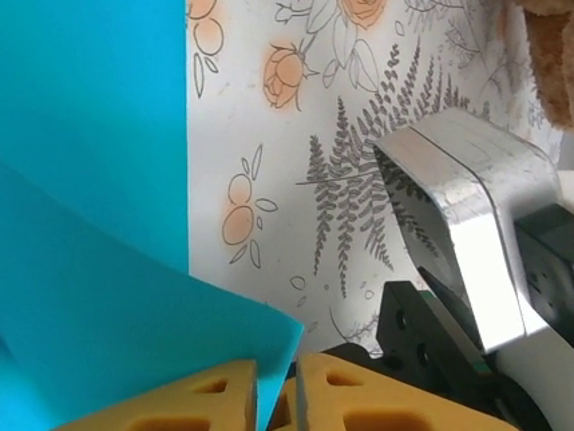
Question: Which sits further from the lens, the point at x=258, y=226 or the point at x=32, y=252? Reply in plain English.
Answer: Ranking the point at x=32, y=252 and the point at x=258, y=226 by depth, the farther comes out as the point at x=258, y=226.

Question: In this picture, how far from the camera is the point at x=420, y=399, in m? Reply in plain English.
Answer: The depth of the point at x=420, y=399 is 0.07 metres.

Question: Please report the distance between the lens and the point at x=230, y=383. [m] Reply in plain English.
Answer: The range from the camera to the point at x=230, y=383 is 0.08 metres.

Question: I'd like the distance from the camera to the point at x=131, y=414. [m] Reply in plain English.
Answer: The range from the camera to the point at x=131, y=414 is 0.07 metres.

